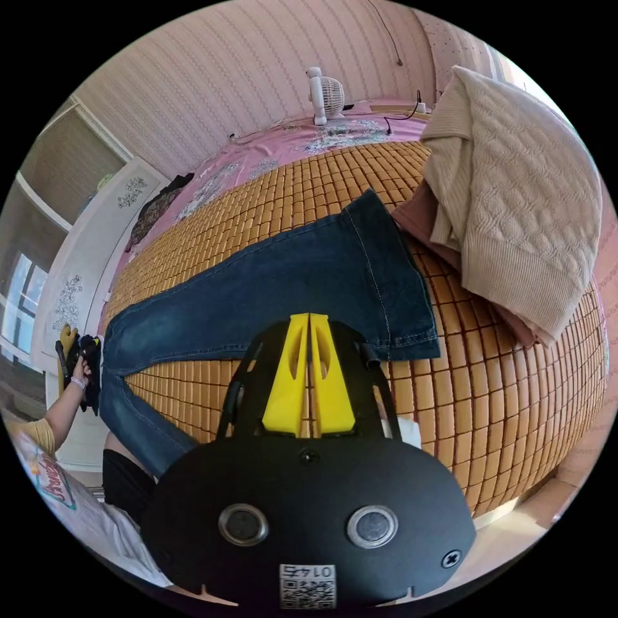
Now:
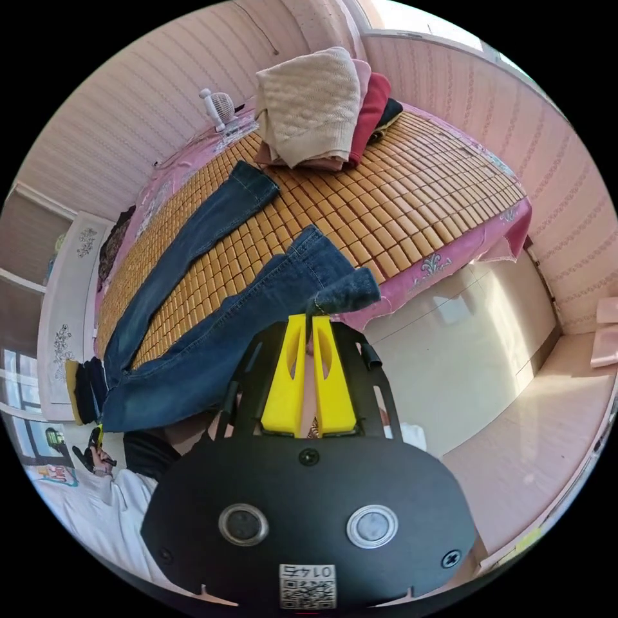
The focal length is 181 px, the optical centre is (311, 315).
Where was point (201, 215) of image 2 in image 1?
[264, 264]
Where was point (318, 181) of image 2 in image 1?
[490, 343]
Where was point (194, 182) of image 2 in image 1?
[267, 184]
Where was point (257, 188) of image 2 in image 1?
[389, 291]
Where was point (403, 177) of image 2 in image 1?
[560, 385]
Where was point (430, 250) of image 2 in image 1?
out of view
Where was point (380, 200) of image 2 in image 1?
[532, 426]
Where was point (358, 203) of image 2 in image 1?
[515, 425]
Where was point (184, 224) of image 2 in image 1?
[233, 257]
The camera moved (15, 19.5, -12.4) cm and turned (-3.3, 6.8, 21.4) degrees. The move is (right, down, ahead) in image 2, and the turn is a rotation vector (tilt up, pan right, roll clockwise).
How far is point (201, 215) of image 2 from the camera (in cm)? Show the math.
Match in image 1: (264, 264)
Lens distortion: too large to triangulate
Depth by eye ≈ 36.0 cm
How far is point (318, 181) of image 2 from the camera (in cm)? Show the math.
Match in image 1: (490, 343)
Lens distortion: too large to triangulate
Depth by eye ≈ 27.2 cm
